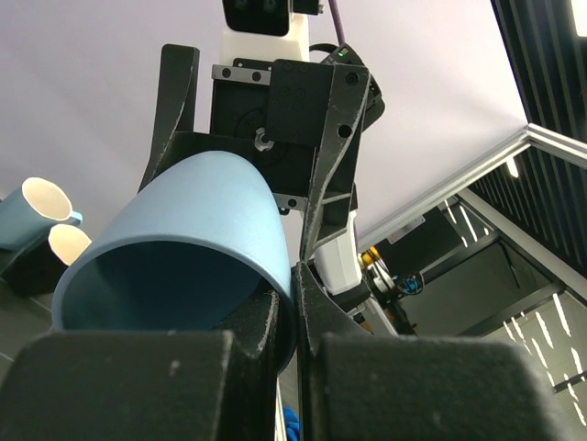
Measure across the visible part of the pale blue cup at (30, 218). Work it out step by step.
Real size ≈ 7.6 cm
Opposite edges: (13, 191), (41, 235)
Apparent size = √((41 − 13)² + (235 − 191)²) = 52 px
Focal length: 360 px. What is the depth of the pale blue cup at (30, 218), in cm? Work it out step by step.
Distance from the camera = focal length × real size ÷ apparent size = 360 × 7.6 ÷ 52 = 52.6 cm
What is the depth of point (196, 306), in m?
0.159
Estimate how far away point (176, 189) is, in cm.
12.4
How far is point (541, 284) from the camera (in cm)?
454.4
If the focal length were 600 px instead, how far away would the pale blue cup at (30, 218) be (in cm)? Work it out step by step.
Distance from the camera = focal length × real size ÷ apparent size = 600 × 7.6 ÷ 52 = 87.7 cm
